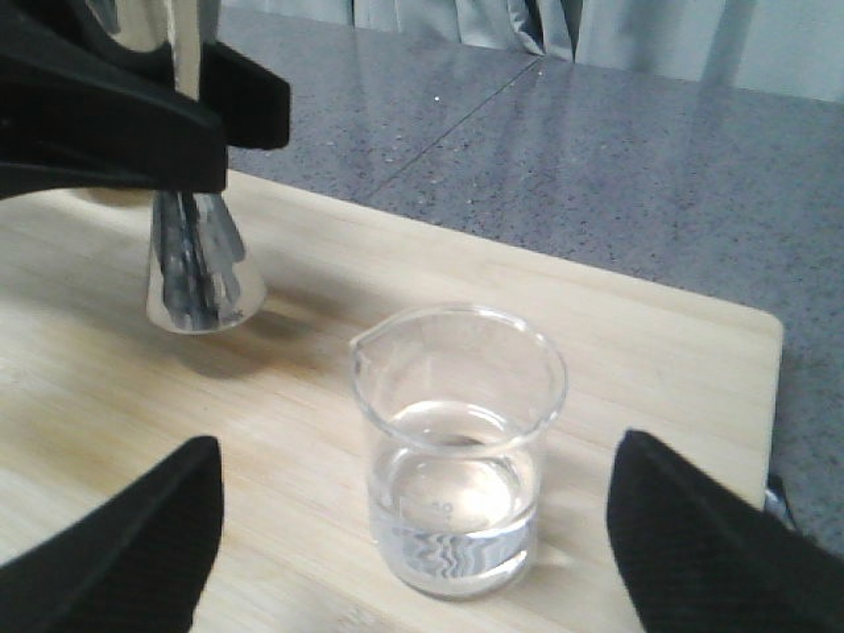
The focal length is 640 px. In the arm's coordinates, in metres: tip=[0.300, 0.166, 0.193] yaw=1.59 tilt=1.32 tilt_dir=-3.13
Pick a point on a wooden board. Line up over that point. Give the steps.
Wooden board: at (103, 392)
Going straight down, the gripper lands: below the picture
Gap right in the picture ≈ -0.105 m
Gap up in the picture ≈ 0.085 m
Picture right, in the arm's axes = (cos(yaw), sin(yaw)) = (cos(1.59), sin(1.59)) = (-0.019, 1.000)
Picture up, in the arm's axes = (-sin(yaw), cos(yaw)) = (-1.000, -0.019)
Move = gap right · picture right + gap up · picture up = -0.105 · (-0.019, 1.000) + 0.085 · (-1.000, -0.019) = (-0.083, -0.107) m
Goal = tip + move = (0.300, 0.166) + (-0.083, -0.107) = (0.217, 0.059) m
Length of the move = √((-0.083)² + (-0.107)²) = 0.135 m
Already lined up (within 0.02 m)? 0.135 ≥ 0.02, so no
